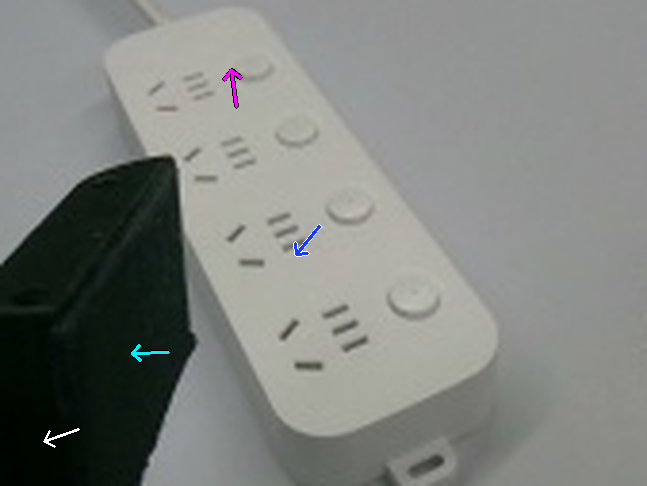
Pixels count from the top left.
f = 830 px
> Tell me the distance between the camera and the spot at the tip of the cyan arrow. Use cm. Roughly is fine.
~9 cm
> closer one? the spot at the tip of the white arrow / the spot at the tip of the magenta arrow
the spot at the tip of the white arrow
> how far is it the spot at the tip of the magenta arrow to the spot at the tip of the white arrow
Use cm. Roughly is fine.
~26 cm
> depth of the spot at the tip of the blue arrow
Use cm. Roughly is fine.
~26 cm
